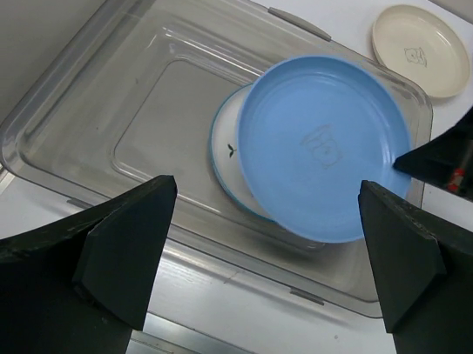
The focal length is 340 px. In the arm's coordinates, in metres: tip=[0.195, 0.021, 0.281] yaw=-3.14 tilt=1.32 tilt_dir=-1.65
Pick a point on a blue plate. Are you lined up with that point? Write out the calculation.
Blue plate: pixel (322, 130)
Spot straight below the gripper: (213, 246)
Offset right in the image ≈ 0.105 m
Offset up in the image ≈ 0.127 m
Image right, in the arm's axes = (cos(yaw), sin(yaw)) = (cos(-3.14), sin(-3.14)) = (-1.000, -0.002)
Image up, in the arm's axes = (-sin(yaw), cos(yaw)) = (0.002, -1.000)
Move = offset right * image right + offset up * image up = 0.105 * (-1.000, -0.002) + 0.127 * (0.002, -1.000) = (-0.105, -0.127) m
Goal = tip + move = (0.195, 0.021) + (-0.105, -0.127) = (0.090, -0.106) m
Length of the move = sqrt((-0.105)^2 + (-0.127)^2) = 0.165 m
Lined up (within 0.02 m)? 0.165 >= 0.02, so no
